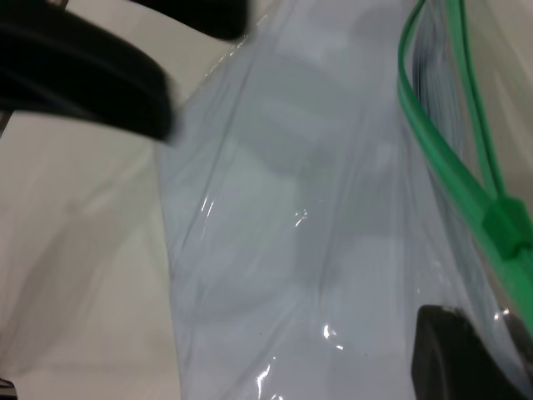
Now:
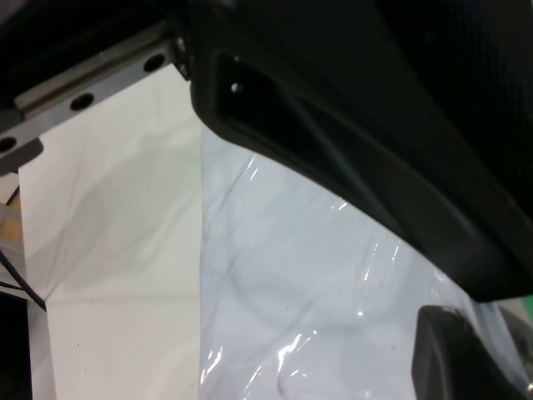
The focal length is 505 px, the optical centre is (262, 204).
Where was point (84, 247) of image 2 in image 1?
[42, 318]
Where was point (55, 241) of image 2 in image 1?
[16, 320]
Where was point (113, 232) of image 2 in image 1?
[66, 298]
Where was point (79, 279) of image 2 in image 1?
[41, 350]
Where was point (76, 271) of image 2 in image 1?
[37, 343]
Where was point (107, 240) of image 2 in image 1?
[62, 306]
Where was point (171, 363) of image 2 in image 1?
out of view
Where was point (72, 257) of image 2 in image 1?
[33, 332]
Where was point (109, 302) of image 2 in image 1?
[70, 364]
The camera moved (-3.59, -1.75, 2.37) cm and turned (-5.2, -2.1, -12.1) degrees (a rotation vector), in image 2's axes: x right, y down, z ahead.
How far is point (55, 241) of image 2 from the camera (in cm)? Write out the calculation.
Same point in image 1: (16, 320)
Lens distortion: small
With the camera's turn undone = (16, 320) rotated by (5.2, 2.1, 12.1) degrees = (28, 221)
Shift in x = 28 - 55 = -27 px
Pixels from centre = 28 - 262 = -234 px
Depth = (focal length * move right - pixels from centre * move ahead) / shift = (505 * (-3.59) - (-234) * 2.37) / (-27) = (-1812.95 - (-554.58)) / (-27) = -1258.37 / (-27) = 46.6 cm
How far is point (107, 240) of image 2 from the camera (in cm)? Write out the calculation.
Same point in image 1: (62, 306)
Lens distortion: small
With the camera's turn undone = (62, 306) rotated by (5.2, 2.1, 12.1) degrees = (73, 217)
Shift in x = 73 - 107 = -34 px
Pixels from centre = 73 - 262 = -189 px
Depth = (focal length * move right - pixels from centre * move ahead) / shift = (505 * (-3.59) - (-189) * 2.37) / (-34) = (-1812.95 - (-447.93)) / (-34) = -1365.02 / (-34) = 40.1 cm
